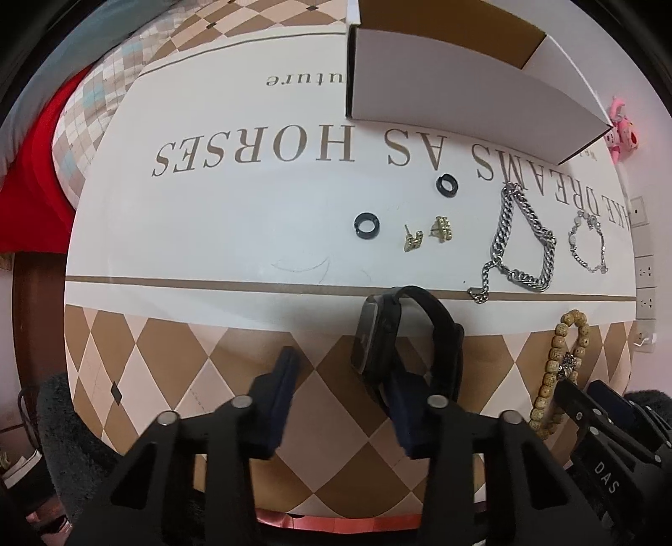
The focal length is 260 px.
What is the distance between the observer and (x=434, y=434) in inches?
2.60

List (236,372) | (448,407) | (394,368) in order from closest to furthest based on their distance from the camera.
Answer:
(448,407) < (394,368) < (236,372)

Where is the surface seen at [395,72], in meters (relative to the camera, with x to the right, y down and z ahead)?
(0.029, -0.107, 0.095)

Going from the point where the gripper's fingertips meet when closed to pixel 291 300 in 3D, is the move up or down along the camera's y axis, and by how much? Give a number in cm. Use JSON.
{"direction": "up", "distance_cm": 2.7}

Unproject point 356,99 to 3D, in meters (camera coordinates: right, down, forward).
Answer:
(0.011, -0.106, 0.120)

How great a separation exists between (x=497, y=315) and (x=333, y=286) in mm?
98

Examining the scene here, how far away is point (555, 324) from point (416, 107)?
16.8 centimetres

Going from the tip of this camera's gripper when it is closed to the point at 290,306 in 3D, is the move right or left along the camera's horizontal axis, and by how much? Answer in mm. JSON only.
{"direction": "left", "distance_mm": 24}

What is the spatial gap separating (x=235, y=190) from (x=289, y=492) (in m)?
0.188

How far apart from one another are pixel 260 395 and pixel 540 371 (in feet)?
0.562

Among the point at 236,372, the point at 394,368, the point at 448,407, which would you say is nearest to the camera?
the point at 448,407

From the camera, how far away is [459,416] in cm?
6.7

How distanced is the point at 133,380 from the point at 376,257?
17.8cm

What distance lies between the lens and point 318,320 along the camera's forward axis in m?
0.130

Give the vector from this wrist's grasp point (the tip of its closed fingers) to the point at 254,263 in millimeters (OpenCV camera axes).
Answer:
(-44, -46, 1)

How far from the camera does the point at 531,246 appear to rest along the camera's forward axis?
13.3cm

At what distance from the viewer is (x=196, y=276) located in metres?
0.131

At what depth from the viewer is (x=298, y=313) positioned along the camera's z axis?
0.130 meters

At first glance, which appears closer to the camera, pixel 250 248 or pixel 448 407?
pixel 448 407

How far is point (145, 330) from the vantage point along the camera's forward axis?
12.8cm

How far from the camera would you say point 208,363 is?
12.7 cm

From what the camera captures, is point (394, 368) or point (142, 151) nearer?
point (394, 368)

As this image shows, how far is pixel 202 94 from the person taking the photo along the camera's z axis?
142 mm

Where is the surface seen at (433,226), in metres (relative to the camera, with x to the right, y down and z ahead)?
(0.053, -0.033, 0.134)

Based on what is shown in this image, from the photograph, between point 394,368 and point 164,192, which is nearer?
point 394,368

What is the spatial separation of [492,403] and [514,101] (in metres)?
0.181

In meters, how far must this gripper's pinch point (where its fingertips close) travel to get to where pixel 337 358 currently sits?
0.003
